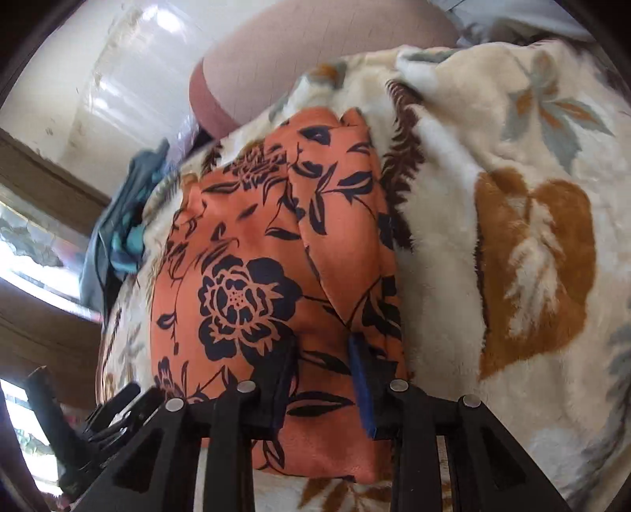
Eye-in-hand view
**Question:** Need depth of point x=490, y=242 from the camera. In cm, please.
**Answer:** Estimated at 10.6 cm.

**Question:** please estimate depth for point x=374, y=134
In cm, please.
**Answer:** Looks like 18.3 cm.

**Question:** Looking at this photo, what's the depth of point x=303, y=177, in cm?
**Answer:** That's 15.1 cm.

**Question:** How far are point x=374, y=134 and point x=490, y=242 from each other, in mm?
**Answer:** Straight line: 139 mm.

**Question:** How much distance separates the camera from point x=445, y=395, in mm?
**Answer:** Approximately 94 mm.

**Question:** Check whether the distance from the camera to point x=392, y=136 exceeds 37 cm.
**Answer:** No.

